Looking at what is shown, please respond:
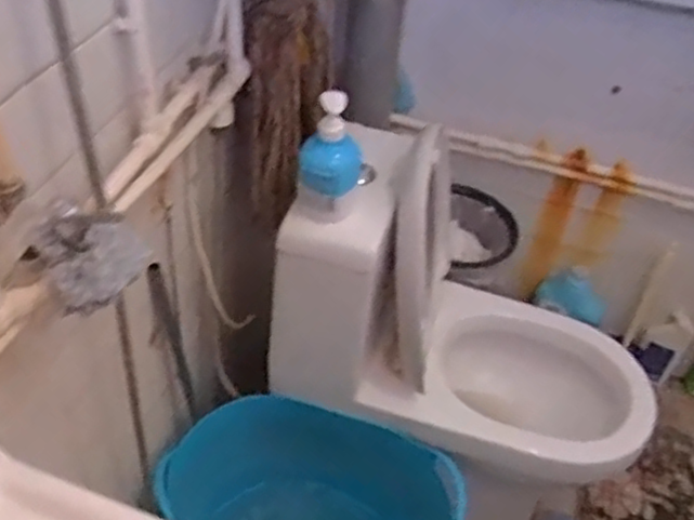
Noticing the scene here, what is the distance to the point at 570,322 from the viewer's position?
1.47 metres

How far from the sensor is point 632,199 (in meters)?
1.71

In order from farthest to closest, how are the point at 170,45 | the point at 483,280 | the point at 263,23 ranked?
the point at 483,280 > the point at 263,23 > the point at 170,45

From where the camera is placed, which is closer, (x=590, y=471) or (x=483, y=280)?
(x=590, y=471)

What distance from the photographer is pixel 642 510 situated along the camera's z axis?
1.72 meters

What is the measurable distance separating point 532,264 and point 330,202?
0.89m

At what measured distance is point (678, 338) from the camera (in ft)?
6.26

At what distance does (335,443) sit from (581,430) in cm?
53.1

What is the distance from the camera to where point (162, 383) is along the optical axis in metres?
1.20

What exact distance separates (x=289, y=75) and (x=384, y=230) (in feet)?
0.93

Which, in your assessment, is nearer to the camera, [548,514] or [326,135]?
[326,135]

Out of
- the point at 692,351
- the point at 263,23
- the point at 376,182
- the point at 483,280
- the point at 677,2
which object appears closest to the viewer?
the point at 263,23

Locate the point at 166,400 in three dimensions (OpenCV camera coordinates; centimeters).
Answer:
(-30.1, 23.4, 122.5)

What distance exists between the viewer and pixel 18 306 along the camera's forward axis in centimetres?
64.4

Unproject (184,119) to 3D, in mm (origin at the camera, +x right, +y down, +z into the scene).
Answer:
(-229, -198, 1017)

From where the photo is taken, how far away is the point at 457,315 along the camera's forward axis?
1.54 meters

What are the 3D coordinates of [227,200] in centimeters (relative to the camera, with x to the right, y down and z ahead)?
(-19.4, -9.7, 118.5)

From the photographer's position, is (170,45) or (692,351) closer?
(170,45)

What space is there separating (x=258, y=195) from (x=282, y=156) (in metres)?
0.08

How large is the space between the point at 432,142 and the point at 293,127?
26.3 cm

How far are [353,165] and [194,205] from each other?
0.26 metres

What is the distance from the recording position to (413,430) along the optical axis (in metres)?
1.32

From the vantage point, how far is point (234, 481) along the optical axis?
4.164 ft
